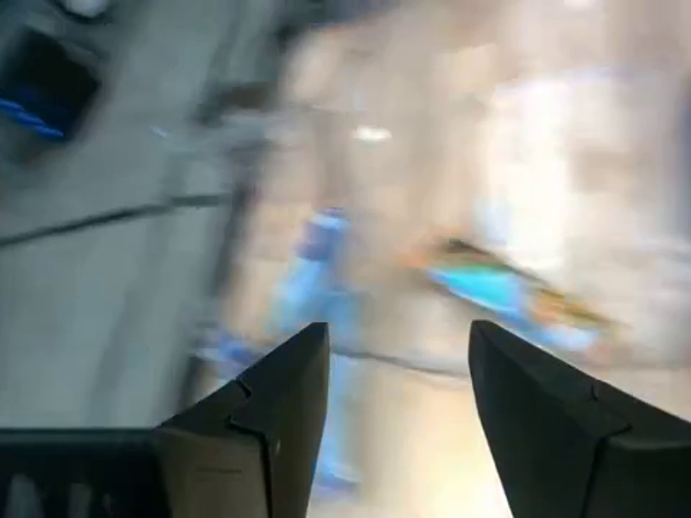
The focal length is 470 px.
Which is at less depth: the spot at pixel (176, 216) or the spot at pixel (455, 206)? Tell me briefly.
It's the spot at pixel (455, 206).
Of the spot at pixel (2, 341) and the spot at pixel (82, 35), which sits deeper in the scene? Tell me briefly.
The spot at pixel (82, 35) lies farther out.
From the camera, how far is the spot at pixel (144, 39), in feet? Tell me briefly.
9.9 feet.
